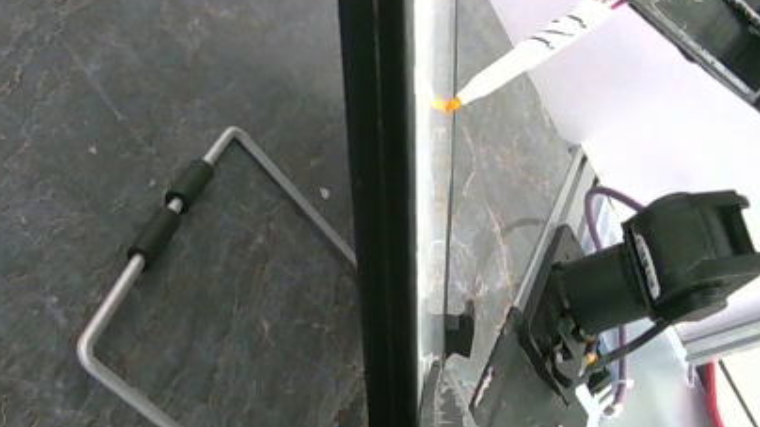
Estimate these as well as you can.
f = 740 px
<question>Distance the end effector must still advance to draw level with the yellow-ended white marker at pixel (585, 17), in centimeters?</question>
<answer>17.3 centimeters.</answer>
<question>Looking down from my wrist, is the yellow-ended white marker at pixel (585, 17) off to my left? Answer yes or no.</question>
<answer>No.</answer>
